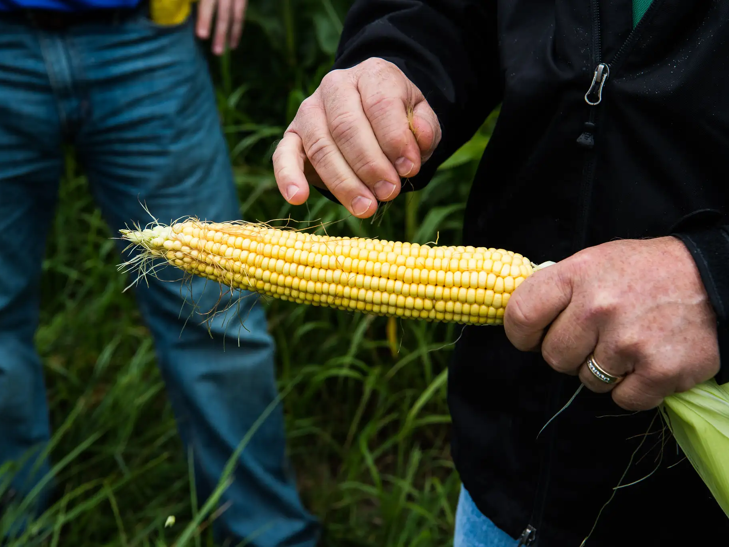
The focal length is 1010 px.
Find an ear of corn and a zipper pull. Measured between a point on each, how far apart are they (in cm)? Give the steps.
Ear of corn: at (346, 270), depth ≈ 51.4 cm
Zipper pull: at (598, 97), depth ≈ 49.6 cm
Gap in the image plane ≈ 15.0 cm
Depth gap = 51.4 − 49.6 = 1.8 cm
Straight-line distance = √(gap in the image plane² + depth gap²) = √(15.0² + 1.8²) = 15.1 cm
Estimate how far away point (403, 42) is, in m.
0.56
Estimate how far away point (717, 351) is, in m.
0.45
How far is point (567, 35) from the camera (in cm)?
50.9
